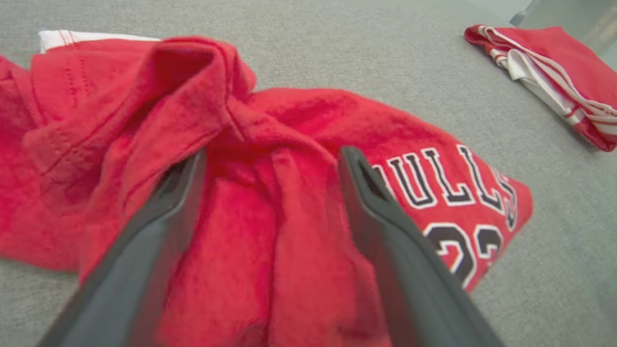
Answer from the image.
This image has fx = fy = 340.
> Give the depth of the spot at (609, 328) relative to the camera.
23.1 centimeters
> how far away is the spot at (26, 205) from the spot at (362, 43)
28.7 centimeters
> Let me know the depth of the spot at (26, 205).
11.4 centimeters
> How far is the spot at (220, 3) from where the picture was taken?
27.9 centimeters
> Out of the spot at (393, 18) and the spot at (362, 43), which is closer in?
The spot at (362, 43)
> In the actual world, the spot at (609, 328) is how far from the spot at (393, 18)?
32.3 centimeters
